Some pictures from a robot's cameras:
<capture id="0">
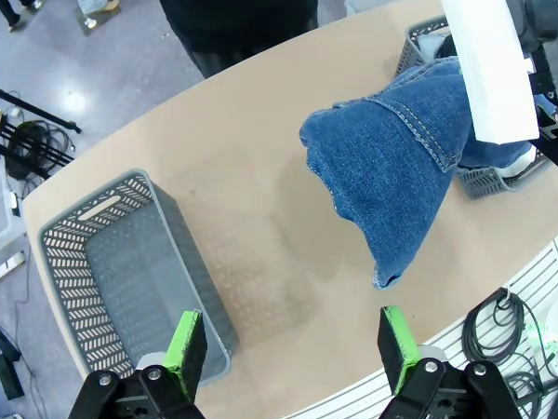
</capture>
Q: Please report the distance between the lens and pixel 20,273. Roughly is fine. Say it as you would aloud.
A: One hundred forty-three centimetres.
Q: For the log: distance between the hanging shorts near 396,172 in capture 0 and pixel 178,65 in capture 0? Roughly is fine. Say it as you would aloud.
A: One hundred sixty-seven centimetres.
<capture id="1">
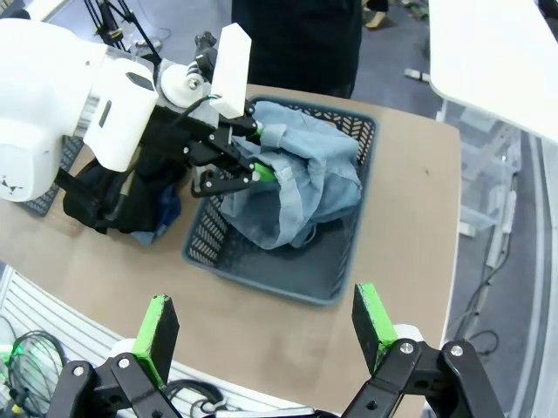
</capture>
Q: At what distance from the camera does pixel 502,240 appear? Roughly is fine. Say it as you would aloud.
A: One hundred thirty-seven centimetres.
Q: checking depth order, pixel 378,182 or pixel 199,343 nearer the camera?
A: Pixel 199,343.
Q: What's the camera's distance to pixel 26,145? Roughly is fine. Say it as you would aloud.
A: Seventeen centimetres.
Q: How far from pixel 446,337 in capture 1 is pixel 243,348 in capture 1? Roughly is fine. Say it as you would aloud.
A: One hundred sixteen centimetres.
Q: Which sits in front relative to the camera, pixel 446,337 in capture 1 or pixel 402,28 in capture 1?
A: Pixel 446,337 in capture 1.
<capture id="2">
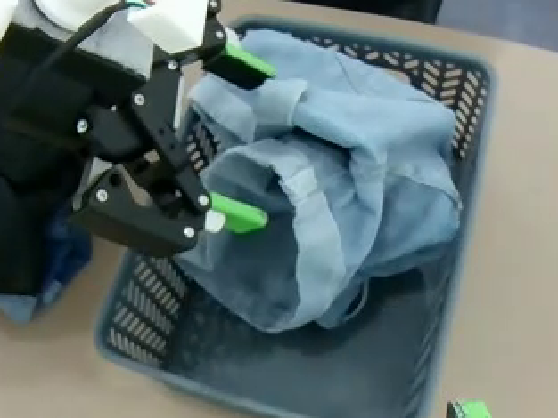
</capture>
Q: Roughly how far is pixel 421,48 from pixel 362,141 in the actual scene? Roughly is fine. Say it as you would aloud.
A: Eighteen centimetres.
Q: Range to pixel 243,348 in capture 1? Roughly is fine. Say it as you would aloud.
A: Forty-eight centimetres.
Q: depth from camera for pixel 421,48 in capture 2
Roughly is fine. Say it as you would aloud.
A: Forty-nine centimetres.
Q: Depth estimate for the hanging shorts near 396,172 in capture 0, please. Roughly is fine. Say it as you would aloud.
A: Twenty centimetres.
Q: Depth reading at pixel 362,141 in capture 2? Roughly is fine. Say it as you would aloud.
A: Thirty-six centimetres.
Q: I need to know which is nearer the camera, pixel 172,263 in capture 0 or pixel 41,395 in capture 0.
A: Pixel 172,263 in capture 0.
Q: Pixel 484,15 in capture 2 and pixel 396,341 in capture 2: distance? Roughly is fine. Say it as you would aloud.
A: One hundred fifty-nine centimetres.
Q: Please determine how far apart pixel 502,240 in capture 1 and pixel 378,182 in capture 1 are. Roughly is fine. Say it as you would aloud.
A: One hundred twenty-eight centimetres.
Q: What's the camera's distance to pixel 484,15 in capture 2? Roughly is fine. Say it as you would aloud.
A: One hundred eighty-four centimetres.
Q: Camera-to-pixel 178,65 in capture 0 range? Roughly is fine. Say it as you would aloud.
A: One hundred fifty-eight centimetres.
